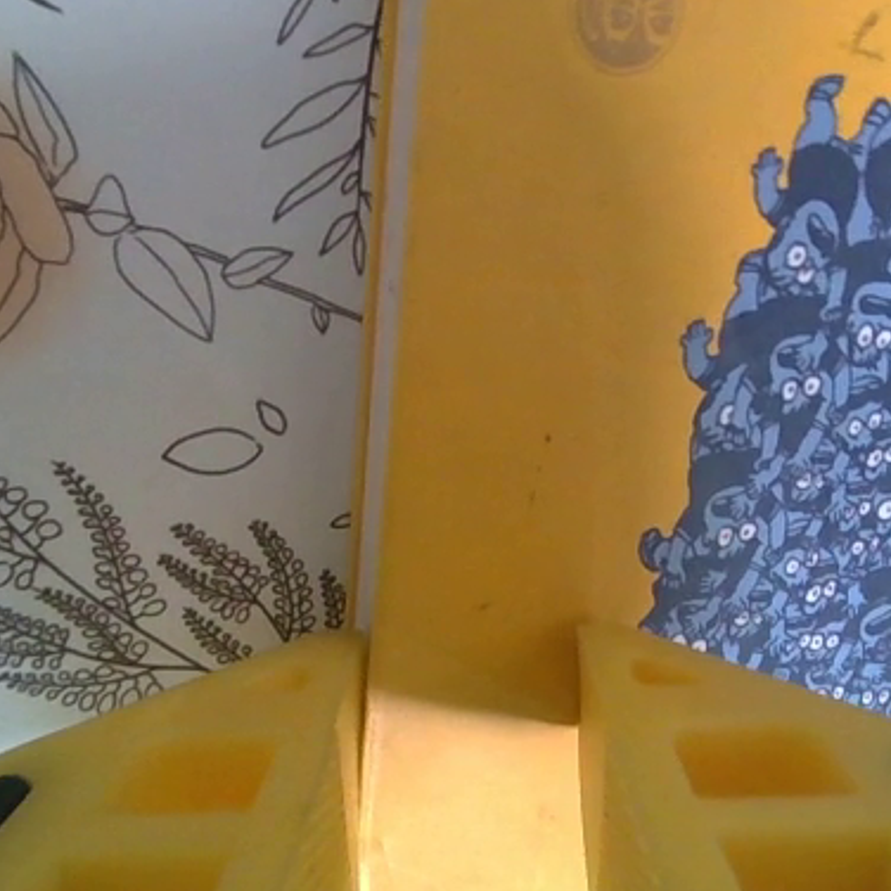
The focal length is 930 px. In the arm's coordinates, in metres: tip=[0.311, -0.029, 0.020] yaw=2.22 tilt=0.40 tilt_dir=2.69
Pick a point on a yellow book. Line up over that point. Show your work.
Yellow book: at (683, 188)
Spot straight below the gripper: (471, 668)
Error right in the image: about 0.017 m
Error up in the image: about 0.049 m
Image right, in the arm's axes = (cos(yaw), sin(yaw)) = (cos(2.22), sin(2.22)) = (-0.605, 0.797)
Image up, in the arm's axes = (-sin(yaw), cos(yaw)) = (-0.797, -0.605)
Move = error right * image right + error up * image up = 0.017 * (-0.605, 0.797) + 0.049 * (-0.797, -0.605) = (-0.049, -0.016) m
Goal = tip + move = (0.311, -0.029) + (-0.049, -0.016) = (0.262, -0.045) m
Length of the move = sqrt((-0.049)^2 + (-0.016)^2) = 0.052 m
Lined up before the move (within 0.02 m)? 0.052 >= 0.02, so no
